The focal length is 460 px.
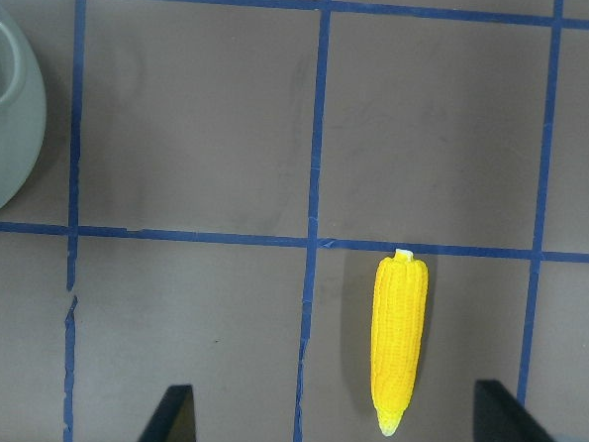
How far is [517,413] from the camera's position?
0.120 metres

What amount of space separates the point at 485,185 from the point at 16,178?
45.1 cm

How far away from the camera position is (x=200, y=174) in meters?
0.464

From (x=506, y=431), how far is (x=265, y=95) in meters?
0.394

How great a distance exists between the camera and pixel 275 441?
48.4 centimetres

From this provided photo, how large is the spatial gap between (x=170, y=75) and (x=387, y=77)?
216mm

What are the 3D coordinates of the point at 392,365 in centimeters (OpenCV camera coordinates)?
(9.4, 13.8, 43.8)

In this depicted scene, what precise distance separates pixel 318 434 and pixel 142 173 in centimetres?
32.7

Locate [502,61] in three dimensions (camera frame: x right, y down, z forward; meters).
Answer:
(0.209, -0.160, 0.463)

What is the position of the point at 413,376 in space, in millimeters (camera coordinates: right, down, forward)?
(117, 152, 449)

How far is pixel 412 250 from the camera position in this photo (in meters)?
0.474

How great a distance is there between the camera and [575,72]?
0.466m

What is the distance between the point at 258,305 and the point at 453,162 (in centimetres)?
24.8

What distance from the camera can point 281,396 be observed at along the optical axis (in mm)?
481

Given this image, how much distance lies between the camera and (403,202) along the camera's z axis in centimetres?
47.1

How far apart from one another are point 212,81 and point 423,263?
27.3cm

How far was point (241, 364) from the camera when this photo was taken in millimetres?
477

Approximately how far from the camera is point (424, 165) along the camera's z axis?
0.469m
